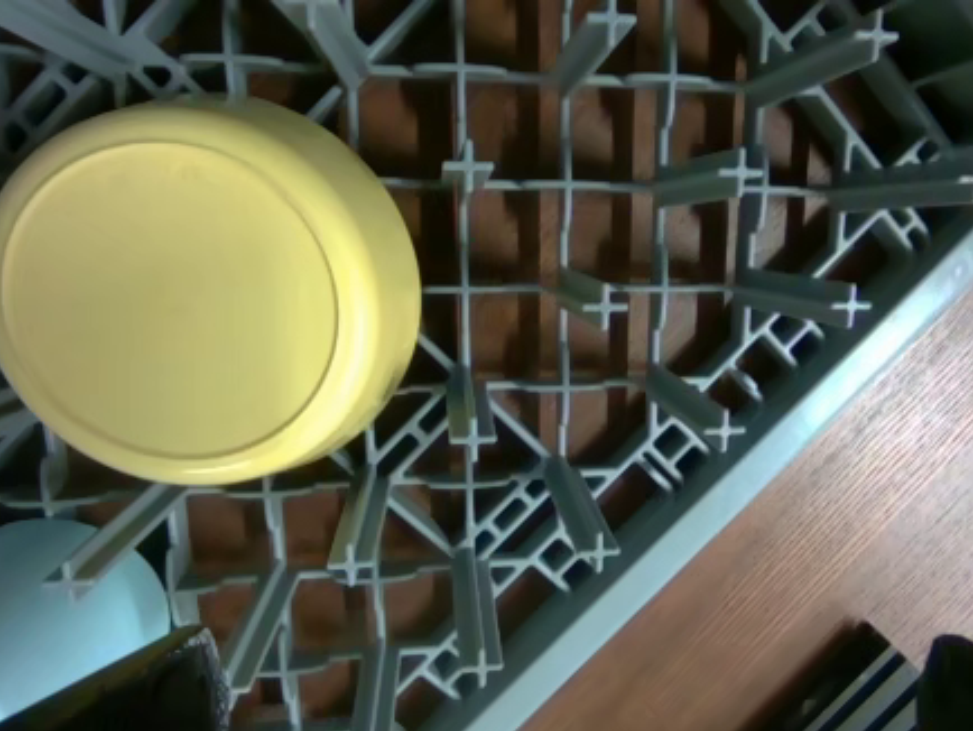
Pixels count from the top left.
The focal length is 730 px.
Q: Please tell me the depth of the yellow bowl seen at [198, 276] as seen from the camera. Use cm. Leave out the unit.
A: 18.7
Q: Based on the wrist camera, what up or down move of the end effector aligns it with the yellow bowl seen at [198, 276]? Use cm. Leave out the unit. Count up as positive.
A: 2.3
Q: need to line the fingers up with the yellow bowl seen at [198, 276], which way, left or right?
A: left
